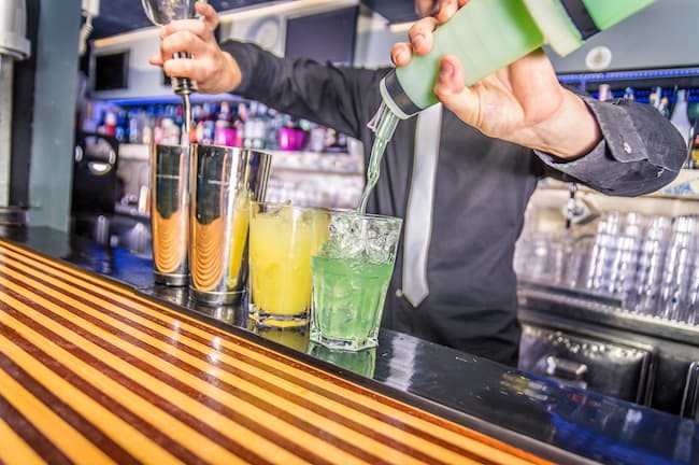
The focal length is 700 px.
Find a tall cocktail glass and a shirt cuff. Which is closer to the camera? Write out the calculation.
Tall cocktail glass: pixel (353, 279), depth ≈ 62.2 cm
Shirt cuff: pixel (607, 149), depth ≈ 74.9 cm
Depths: 62.2 < 74.9
Closer to the camera: tall cocktail glass
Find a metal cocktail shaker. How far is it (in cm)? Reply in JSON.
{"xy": [223, 219], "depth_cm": 71.7}
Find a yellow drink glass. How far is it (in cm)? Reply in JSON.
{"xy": [283, 261], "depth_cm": 66.2}
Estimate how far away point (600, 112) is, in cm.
73.6
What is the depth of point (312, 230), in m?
0.666
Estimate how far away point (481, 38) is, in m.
0.571
